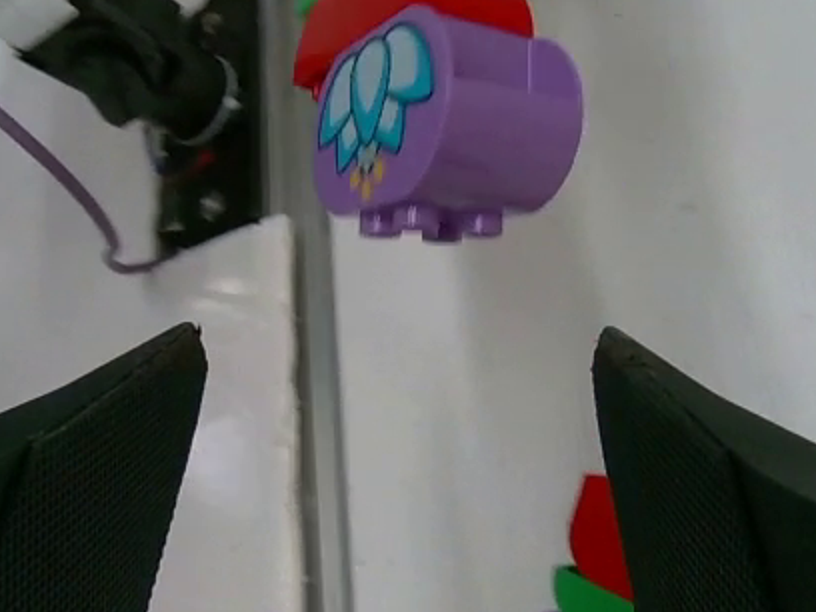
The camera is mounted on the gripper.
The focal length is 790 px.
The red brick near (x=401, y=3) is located 0.068 m from the end effector's fingertips.
